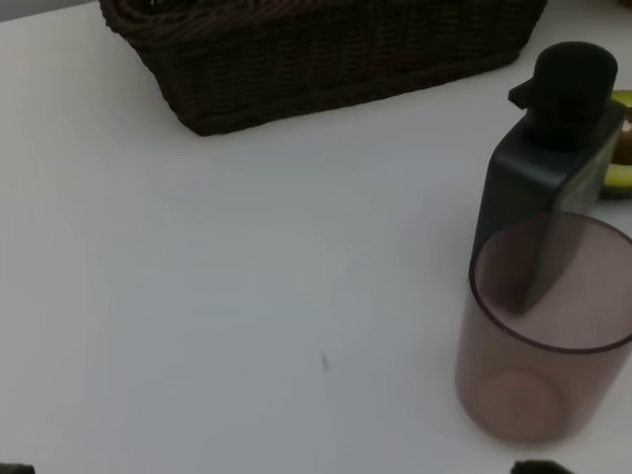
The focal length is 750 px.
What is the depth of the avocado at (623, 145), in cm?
43.0
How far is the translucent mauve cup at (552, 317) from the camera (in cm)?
34.6
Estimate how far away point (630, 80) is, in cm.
50.6
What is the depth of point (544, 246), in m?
0.33
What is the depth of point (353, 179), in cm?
47.3
